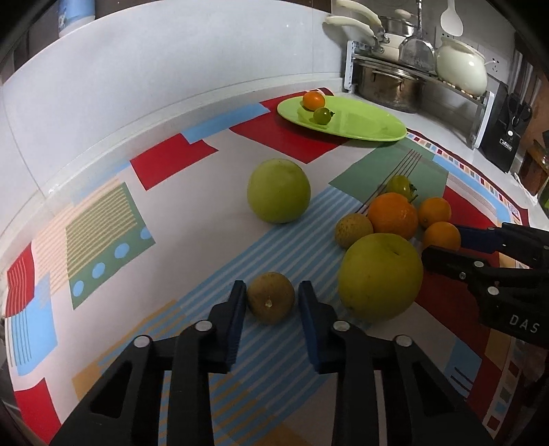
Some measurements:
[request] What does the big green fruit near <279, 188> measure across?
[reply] about 1.8 inches
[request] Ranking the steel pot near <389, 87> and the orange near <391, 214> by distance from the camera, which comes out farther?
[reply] the steel pot
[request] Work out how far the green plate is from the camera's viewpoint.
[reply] about 12.3 inches
